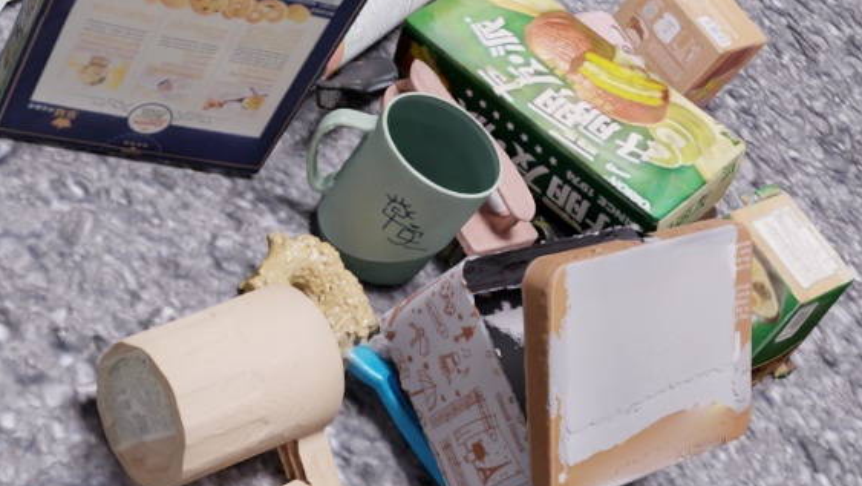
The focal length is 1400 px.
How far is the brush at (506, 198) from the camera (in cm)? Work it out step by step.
Opposite edges: (412, 59), (519, 246)
Actual size across the view: about 14.7 cm
Apparent size = sqrt((519 - 412)^2 + (246 - 59)^2) = 215 px
Depth = focal length * actual size / apparent size = 1400 * 14.7 / 215 = 95.7 cm
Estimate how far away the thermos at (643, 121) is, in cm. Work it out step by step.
Opposite edges: (575, 14), (736, 170)
Actual size across the view: about 17.6 cm
Apparent size = sqrt((736 - 575)^2 + (170 - 14)^2) = 224 px
Depth = focal length * actual size / apparent size = 1400 * 17.6 / 224 = 110.0 cm
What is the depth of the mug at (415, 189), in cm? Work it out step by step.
Opposite edges: (307, 179), (499, 179)
Actual size across the view: about 12.1 cm
Apparent size = 499 - 307 = 192 px
Depth = focal length * actual size / apparent size = 1400 * 12.1 / 192 = 88.2 cm
